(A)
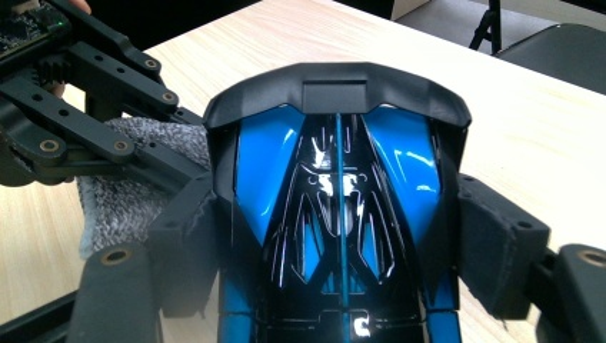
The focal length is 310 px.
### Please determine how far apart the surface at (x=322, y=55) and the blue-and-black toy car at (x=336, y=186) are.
Approximately 35.2 centimetres.

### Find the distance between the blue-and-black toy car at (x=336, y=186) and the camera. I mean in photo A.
Approximately 7.4 centimetres.

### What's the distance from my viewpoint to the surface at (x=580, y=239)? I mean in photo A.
Approximately 20.6 centimetres.

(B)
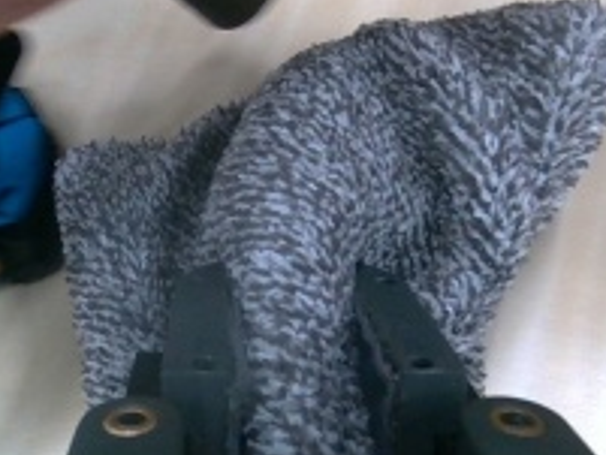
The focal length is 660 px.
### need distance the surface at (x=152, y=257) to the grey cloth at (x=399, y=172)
Approximately 4.0 centimetres.

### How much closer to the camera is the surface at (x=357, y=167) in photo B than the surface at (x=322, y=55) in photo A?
29.6 centimetres.

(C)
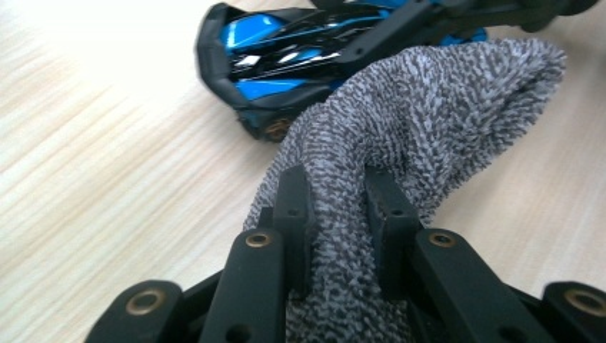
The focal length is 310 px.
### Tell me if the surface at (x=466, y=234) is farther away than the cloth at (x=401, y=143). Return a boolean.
True

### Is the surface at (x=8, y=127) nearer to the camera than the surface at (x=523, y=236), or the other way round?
The surface at (x=523, y=236).

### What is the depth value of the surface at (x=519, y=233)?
Approximately 13.7 centimetres.

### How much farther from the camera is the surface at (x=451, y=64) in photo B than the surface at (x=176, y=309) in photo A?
3.5 centimetres.

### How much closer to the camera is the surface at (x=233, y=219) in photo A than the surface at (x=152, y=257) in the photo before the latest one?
3.1 centimetres.

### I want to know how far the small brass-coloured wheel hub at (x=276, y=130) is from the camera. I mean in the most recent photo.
Approximately 14.4 centimetres.

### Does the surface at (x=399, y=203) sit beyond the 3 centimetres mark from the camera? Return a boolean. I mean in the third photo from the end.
True

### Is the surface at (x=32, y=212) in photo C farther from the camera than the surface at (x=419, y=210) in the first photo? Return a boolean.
True

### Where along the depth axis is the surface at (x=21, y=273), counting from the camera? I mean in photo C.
Approximately 13.1 centimetres.

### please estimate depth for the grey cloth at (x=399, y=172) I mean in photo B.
Approximately 9.9 centimetres.

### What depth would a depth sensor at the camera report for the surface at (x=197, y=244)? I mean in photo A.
Approximately 6.5 centimetres.

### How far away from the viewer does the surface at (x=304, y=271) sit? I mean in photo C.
Approximately 6.7 centimetres.

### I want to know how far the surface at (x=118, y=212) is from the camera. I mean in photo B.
Approximately 10.8 centimetres.

